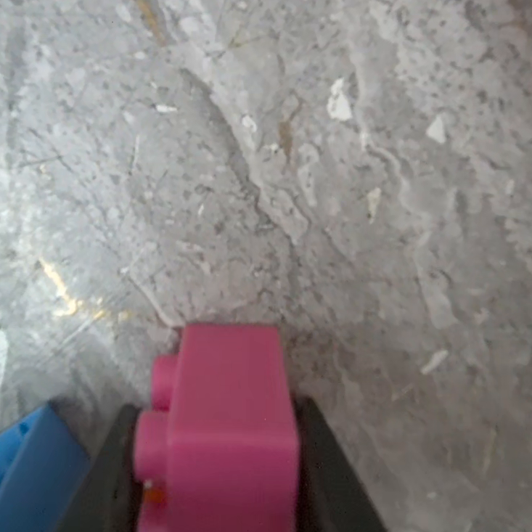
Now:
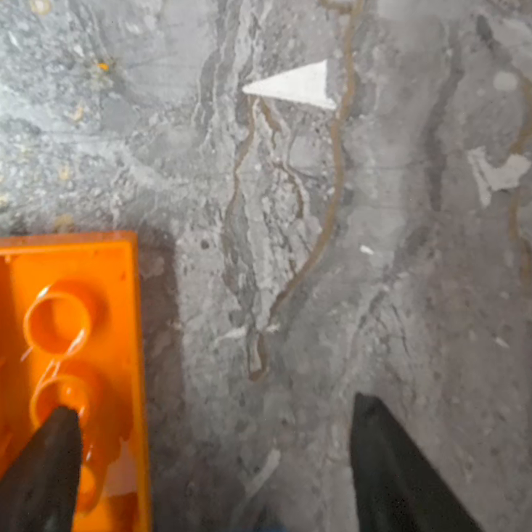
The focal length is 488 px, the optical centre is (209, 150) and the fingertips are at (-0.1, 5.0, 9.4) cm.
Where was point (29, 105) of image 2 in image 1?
out of view
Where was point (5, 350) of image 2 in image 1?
out of view
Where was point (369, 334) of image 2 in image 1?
[22, 170]
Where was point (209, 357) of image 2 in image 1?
out of view
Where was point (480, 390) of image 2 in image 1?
[168, 171]
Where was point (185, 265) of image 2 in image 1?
out of view
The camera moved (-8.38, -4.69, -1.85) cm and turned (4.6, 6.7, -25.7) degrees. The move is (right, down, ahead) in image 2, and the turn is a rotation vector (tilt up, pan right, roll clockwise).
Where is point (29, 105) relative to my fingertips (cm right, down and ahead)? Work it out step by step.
Match in image 1: out of view, so can't triangulate
Depth ≈ 10.5 cm
Right of the camera = (x - centre x) * depth / focal length = (29 - 209) * 10.5 / 488 = -3.9 cm
Down from the camera = (y - centre y) * depth / focal length = (105 - 150) * 10.5 / 488 = -1.0 cm
Offset = (right, down, depth) - fingertips = (-3.9, -1.0, 10.5) - (-0.1, 5.0, 9.4) = (-3.8, -6.0, 1.1) cm
Is that point where the fingertips would close? no
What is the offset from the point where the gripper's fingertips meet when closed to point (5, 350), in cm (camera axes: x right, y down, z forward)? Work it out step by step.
Match in image 1: out of view, so can't triangulate
Depth ≈ 9.9 cm
Right of the camera ≈ -4.2 cm
Down from the camera ≈ 3.8 cm
Offset = (right, down, depth) - fingertips = (-4.2, 3.8, 9.9) - (-0.1, 5.0, 9.4) = (-4.1, -1.2, 0.5) cm
Is that point where the fingertips would close? maybe
